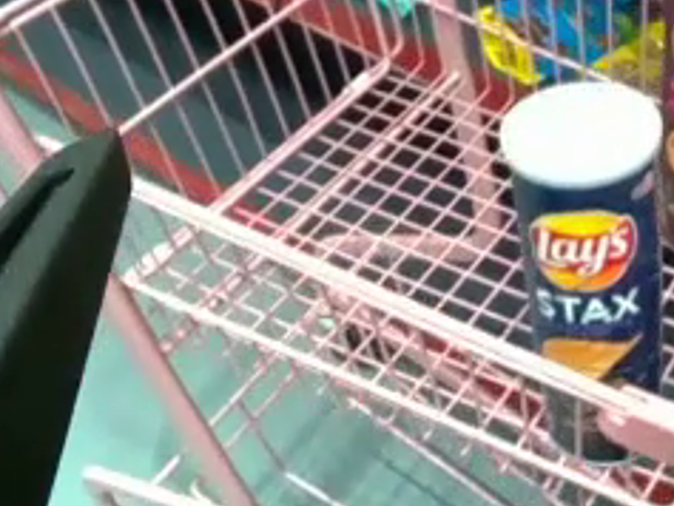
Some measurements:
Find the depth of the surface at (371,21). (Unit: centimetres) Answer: Along the camera's viewing axis, the surface at (371,21) is 98.4 cm out.
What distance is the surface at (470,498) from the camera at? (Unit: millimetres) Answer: The estimated depth of the surface at (470,498) from the camera is 1107 mm.
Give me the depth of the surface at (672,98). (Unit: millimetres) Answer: The surface at (672,98) is at a depth of 533 mm.
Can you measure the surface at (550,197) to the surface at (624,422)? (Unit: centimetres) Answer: The surface at (550,197) and the surface at (624,422) are 10.3 cm apart.
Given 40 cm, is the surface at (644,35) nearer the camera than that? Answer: no
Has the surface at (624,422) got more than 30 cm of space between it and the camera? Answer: yes
